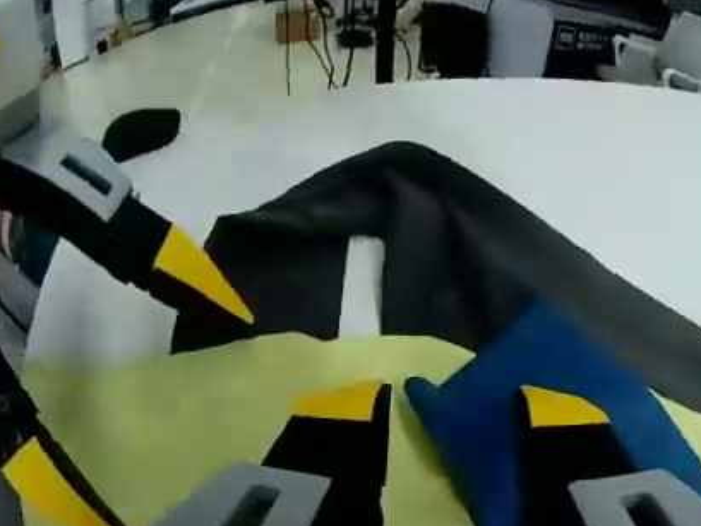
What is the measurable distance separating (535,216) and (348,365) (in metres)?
0.141

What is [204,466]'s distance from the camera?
12.7 centimetres

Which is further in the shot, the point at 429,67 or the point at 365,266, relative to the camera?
the point at 429,67

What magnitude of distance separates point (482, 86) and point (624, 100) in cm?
22.5

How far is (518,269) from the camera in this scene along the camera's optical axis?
168 mm

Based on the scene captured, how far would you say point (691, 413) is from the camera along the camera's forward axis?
10.7 cm

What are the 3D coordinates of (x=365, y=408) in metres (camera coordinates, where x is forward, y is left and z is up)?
(0.090, -0.002, -0.038)

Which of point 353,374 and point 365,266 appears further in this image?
point 365,266

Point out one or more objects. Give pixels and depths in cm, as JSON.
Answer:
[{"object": "blue panel", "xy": [549, 352], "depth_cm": 13.9}, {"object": "white table", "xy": [595, 155], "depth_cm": 26.2}, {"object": "dark grey sleeve", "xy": [441, 249], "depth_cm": 18.4}]

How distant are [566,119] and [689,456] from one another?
342 mm

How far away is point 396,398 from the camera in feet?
0.470

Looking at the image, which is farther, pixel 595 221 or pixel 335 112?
pixel 335 112

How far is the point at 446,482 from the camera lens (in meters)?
0.118

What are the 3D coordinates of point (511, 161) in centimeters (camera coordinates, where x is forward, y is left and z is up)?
(25.7, -12.6, 8.0)

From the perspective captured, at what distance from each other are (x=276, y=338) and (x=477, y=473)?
0.103m

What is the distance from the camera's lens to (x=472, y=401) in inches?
5.20

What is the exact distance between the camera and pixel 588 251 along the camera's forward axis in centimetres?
18.9

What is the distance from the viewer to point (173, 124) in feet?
1.051
